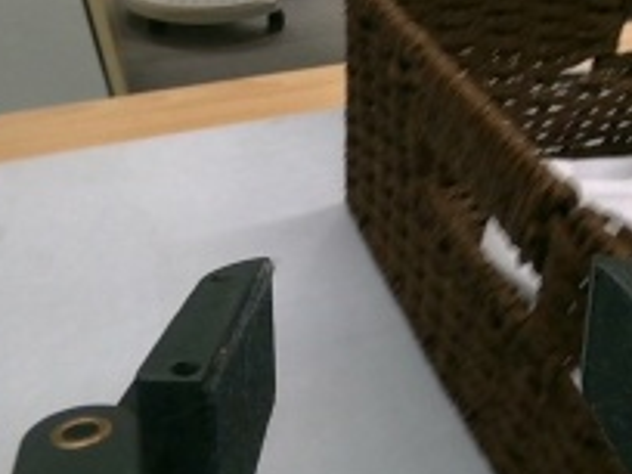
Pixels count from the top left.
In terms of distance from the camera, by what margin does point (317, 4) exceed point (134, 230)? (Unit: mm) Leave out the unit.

1754

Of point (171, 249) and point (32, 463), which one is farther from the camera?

point (171, 249)

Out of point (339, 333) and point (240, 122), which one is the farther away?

point (240, 122)

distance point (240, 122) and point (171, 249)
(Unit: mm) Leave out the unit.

139

